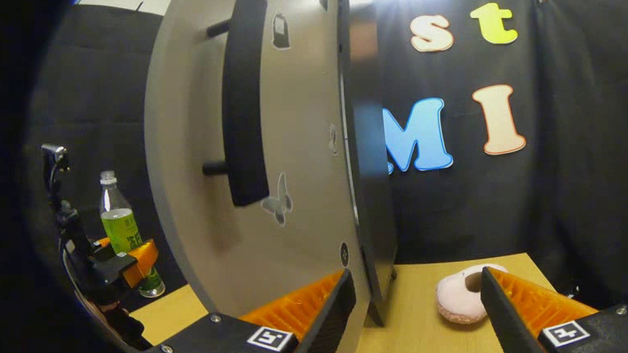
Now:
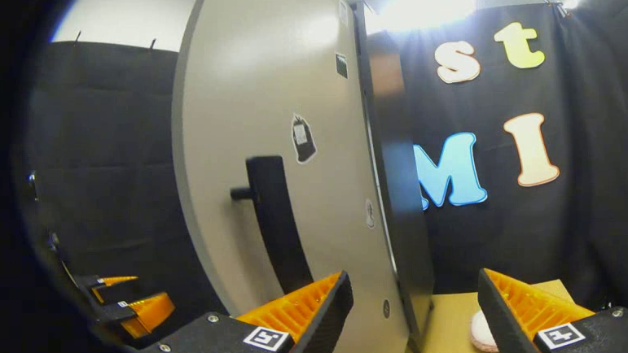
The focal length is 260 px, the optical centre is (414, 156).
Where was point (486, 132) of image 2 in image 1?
[455, 100]
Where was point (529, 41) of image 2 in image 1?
[503, 20]
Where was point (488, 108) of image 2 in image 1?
[458, 78]
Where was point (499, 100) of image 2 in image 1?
[470, 71]
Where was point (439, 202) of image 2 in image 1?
[404, 167]
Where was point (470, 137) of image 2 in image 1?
[438, 103]
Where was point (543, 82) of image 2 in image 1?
[514, 58]
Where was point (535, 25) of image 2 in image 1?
[511, 7]
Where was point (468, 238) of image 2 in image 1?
[432, 205]
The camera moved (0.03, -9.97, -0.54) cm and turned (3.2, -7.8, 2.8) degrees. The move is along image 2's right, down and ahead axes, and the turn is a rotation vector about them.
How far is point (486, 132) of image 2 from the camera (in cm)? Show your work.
Same point in image 1: (455, 100)
Lens distortion: too large to triangulate
Depth ≈ 96.6 cm
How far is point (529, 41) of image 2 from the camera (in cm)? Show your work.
Same point in image 1: (503, 20)
Lens distortion: too large to triangulate
Depth ≈ 101.4 cm
